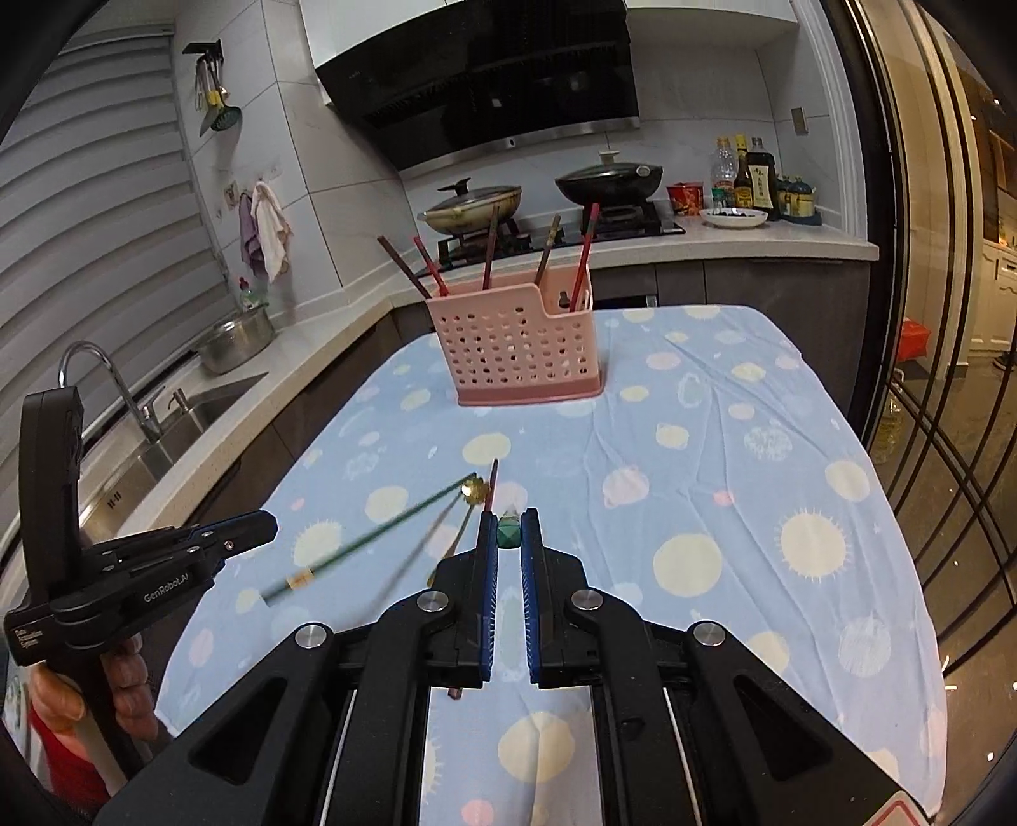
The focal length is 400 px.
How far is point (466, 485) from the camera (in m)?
0.366
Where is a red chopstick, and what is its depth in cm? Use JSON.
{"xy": [595, 210], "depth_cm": 39.6}
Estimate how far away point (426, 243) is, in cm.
145.1
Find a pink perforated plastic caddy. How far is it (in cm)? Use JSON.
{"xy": [513, 345], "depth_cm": 43.8}
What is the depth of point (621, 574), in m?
0.265
